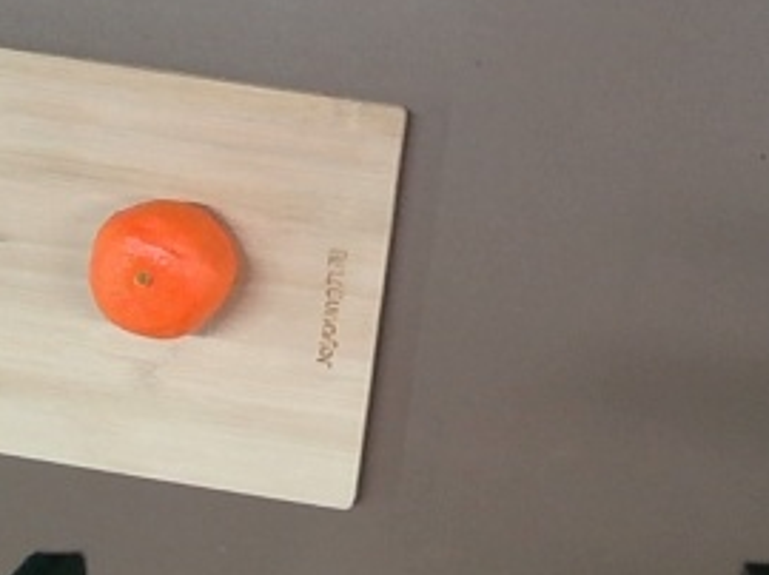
If the photo were rotated 360 degrees, which side would the small bright orange at pixel [163, 257] end up on, right or left?
Answer:
Left
Which way should the small bright orange at pixel [163, 257] slide to reach the nearer side edge of the photo, right or left?
Answer:
Left
Claim one: the small bright orange at pixel [163, 257] is longer than the wooden board at pixel [252, 405]. Claim two: the small bright orange at pixel [163, 257] is shorter than the wooden board at pixel [252, 405]. Which one can be accepted, claim two or claim one?
Answer:
Claim two
